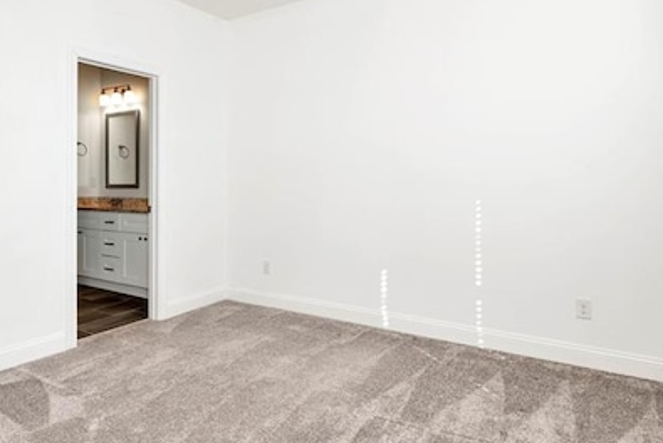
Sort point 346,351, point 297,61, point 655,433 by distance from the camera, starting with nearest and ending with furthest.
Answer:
1. point 655,433
2. point 346,351
3. point 297,61

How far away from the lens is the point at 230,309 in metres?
4.40

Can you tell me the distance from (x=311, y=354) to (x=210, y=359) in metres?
0.66

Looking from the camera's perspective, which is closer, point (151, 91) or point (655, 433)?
point (655, 433)

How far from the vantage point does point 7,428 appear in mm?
2220

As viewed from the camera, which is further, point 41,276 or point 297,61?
point 297,61

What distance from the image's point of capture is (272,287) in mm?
4514

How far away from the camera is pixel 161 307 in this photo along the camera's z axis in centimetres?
403

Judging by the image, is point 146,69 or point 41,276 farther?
point 146,69

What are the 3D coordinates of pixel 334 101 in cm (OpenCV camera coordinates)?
(1, -100, 409)

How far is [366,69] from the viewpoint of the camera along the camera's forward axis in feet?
12.9

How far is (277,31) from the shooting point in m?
4.30

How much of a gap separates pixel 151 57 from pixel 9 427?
2.77 metres

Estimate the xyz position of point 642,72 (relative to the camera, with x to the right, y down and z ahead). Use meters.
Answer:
(1.77, -0.88, 3.12)

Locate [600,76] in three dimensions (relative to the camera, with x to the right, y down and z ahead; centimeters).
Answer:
(160, -90, 322)

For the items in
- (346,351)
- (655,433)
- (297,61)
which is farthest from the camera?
(297,61)

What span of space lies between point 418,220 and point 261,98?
5.92ft

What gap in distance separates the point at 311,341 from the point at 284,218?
119 centimetres

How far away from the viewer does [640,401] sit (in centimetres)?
295

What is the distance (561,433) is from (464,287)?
1263 mm

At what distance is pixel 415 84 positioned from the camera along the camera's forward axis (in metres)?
3.77

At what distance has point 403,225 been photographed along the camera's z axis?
3891 mm

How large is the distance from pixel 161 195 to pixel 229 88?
132cm
